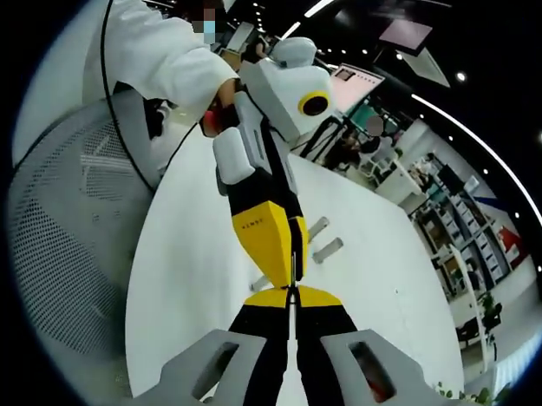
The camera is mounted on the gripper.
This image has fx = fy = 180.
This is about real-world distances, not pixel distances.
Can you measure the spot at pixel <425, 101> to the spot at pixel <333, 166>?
419.1 cm.
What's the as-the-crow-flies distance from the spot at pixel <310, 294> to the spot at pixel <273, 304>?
2.3 cm.
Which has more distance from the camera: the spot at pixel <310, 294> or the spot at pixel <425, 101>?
The spot at pixel <425, 101>.
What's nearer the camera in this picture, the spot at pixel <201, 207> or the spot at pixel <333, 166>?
The spot at pixel <201, 207>.
